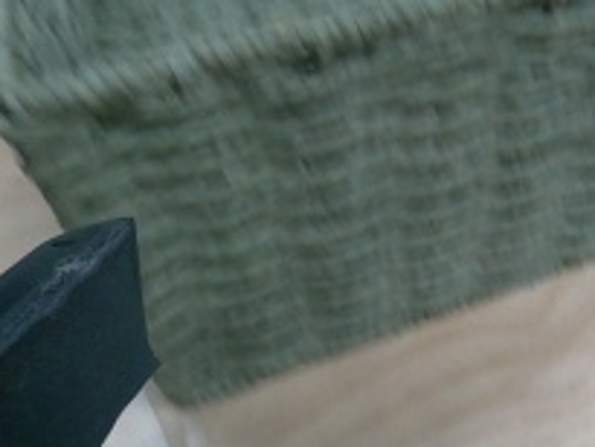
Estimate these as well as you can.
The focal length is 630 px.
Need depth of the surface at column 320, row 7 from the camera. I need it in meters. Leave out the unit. 0.329
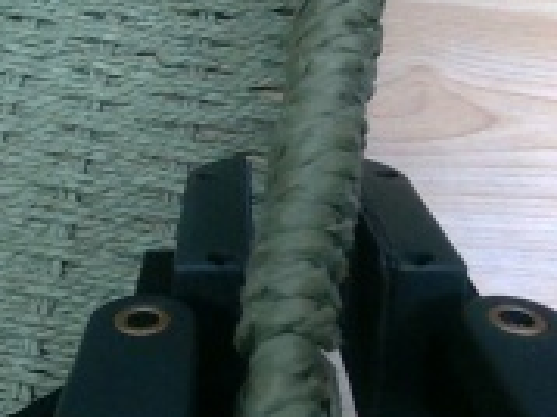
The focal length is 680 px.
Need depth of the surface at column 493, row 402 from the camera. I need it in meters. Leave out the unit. 0.066
